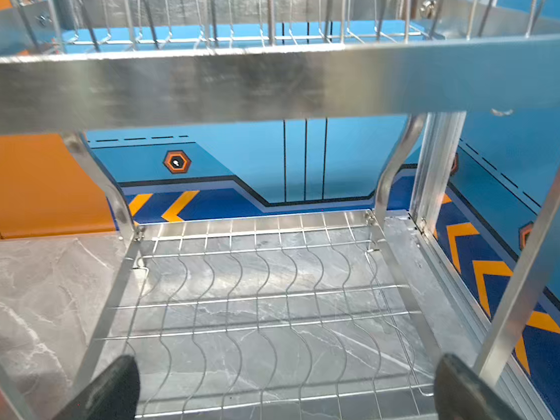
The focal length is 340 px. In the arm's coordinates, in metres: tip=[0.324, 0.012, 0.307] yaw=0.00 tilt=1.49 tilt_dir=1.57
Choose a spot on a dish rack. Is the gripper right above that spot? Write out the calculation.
Dish rack: pixel (232, 85)
Where the gripper would land: below the image
Gap right in the image ~ -0.024 m
Gap up in the image ~ 0.091 m
Image right, in the arm's axes = (cos(yaw), sin(yaw)) = (cos(0.00), sin(0.00)) = (1.000, 0.000)
Image up, in the arm's axes = (-sin(yaw), cos(yaw)) = (0.000, 1.000)
Move = gap right * image right + gap up * image up = -0.024 * (1.000, 0.000) + 0.091 * (0.000, 1.000) = (-0.024, 0.091) m
Goal = tip + move = (0.324, 0.012) + (-0.024, 0.091) = (0.300, 0.103) m
Distance to move = sqrt((-0.024)**2 + 0.091**2) = 0.094 m
Lined up (within 0.02 m)? 0.094 >= 0.02, so no
